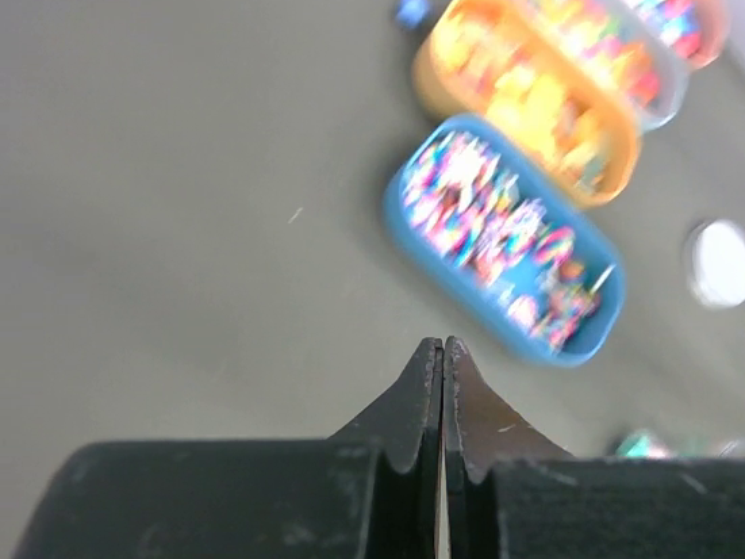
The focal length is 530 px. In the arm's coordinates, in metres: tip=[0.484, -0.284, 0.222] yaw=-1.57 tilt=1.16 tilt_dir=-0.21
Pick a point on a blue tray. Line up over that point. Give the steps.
Blue tray: at (592, 248)
Going straight down, the gripper lands at: (305, 386)
Offset right in the picture ≈ 0.205 m
Offset up in the picture ≈ 0.107 m
Picture right, in the arm's axes = (cos(yaw), sin(yaw)) = (cos(-1.57), sin(-1.57)) = (0.001, -1.000)
Picture up, in the arm's axes = (-sin(yaw), cos(yaw)) = (1.000, 0.001)
Move = offset right × picture right + offset up × picture up = 0.205 × (0.001, -1.000) + 0.107 × (1.000, 0.001) = (0.107, -0.205) m
Target = tip + move = (0.484, -0.284) + (0.107, -0.205) = (0.591, -0.489) m
Distance to move = √(0.107² + (-0.205)²) = 0.231 m
Lined up already (within 0.02 m)? 0.231 ≥ 0.02, so no
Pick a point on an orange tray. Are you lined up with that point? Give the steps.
Orange tray: at (446, 94)
Going straight down, the gripper lands at: (305, 386)
Offset right in the picture ≈ 0.081 m
Offset up in the picture ≈ 0.207 m
Picture right, in the arm's axes = (cos(yaw), sin(yaw)) = (cos(-1.57), sin(-1.57)) = (0.001, -1.000)
Picture up, in the arm's axes = (-sin(yaw), cos(yaw)) = (1.000, 0.001)
Move = offset right × picture right + offset up × picture up = 0.081 × (0.001, -1.000) + 0.207 × (1.000, 0.001) = (0.207, -0.081) m
Target = tip + move = (0.484, -0.284) + (0.207, -0.081) = (0.691, -0.365) m
Distance to move = √(0.207² + (-0.081)²) = 0.222 m
Lined up (within 0.02 m)? 0.222 ≥ 0.02, so no
